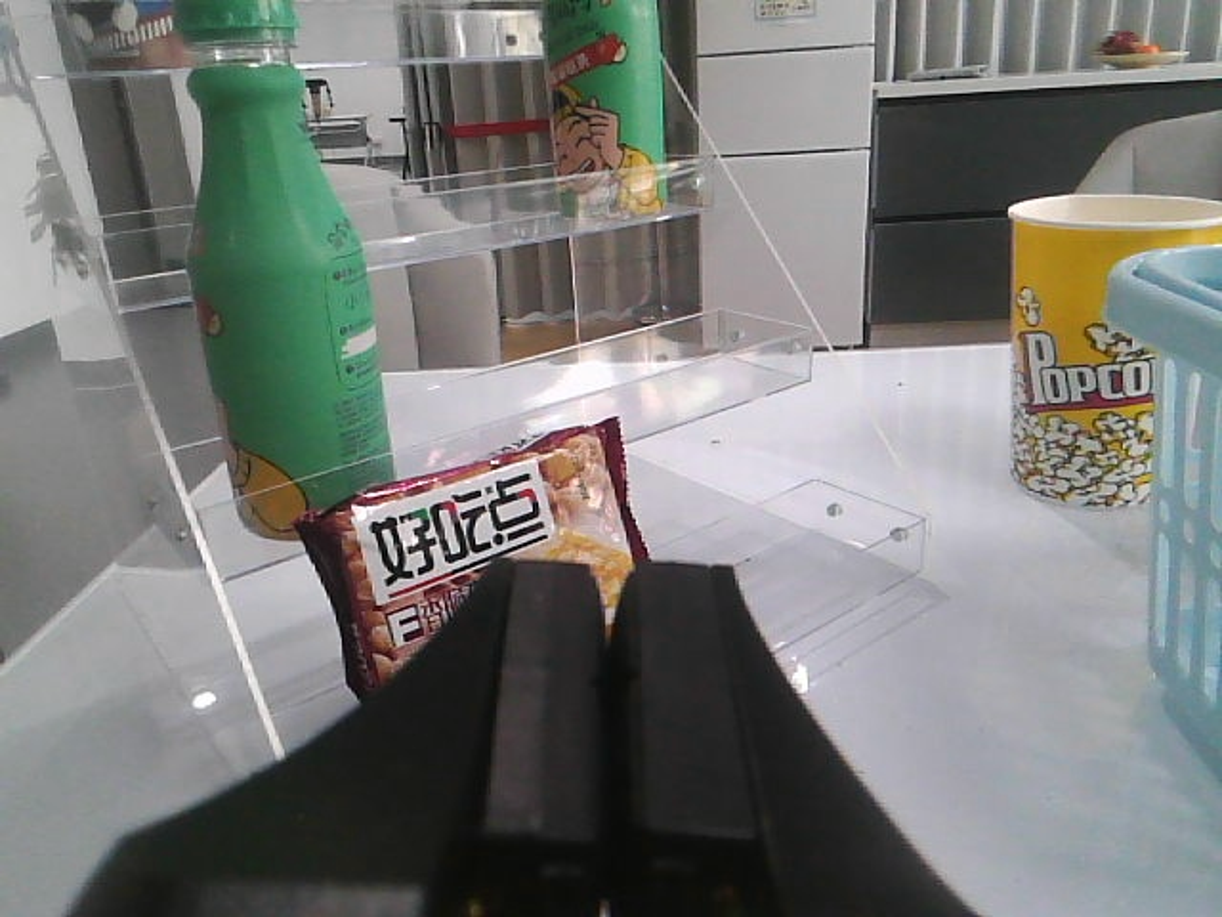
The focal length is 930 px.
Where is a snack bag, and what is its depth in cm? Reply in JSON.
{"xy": [401, 553], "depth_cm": 34.8}
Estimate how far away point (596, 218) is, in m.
0.51
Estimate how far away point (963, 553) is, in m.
0.54
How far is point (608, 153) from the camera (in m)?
0.52
